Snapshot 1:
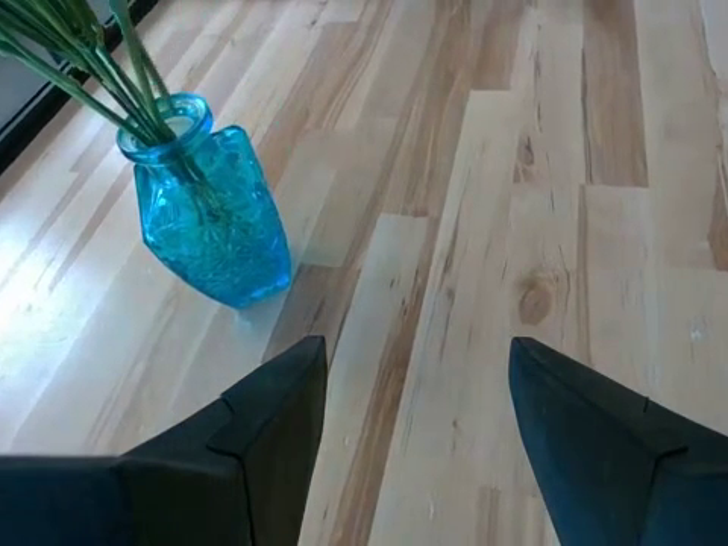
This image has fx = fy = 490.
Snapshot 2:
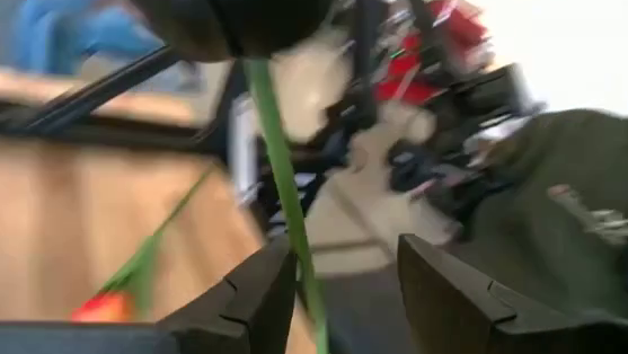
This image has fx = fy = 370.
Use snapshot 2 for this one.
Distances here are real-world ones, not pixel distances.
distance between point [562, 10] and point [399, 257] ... 267 centimetres
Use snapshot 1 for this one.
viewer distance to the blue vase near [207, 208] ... 25 centimetres
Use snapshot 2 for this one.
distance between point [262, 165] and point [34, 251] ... 33 centimetres
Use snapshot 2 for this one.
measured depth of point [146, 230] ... 39 centimetres
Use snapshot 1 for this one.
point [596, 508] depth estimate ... 7 centimetres
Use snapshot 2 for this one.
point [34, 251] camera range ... 31 centimetres
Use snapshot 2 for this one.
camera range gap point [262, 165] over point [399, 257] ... 49 centimetres
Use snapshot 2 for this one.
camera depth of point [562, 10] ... 213 centimetres
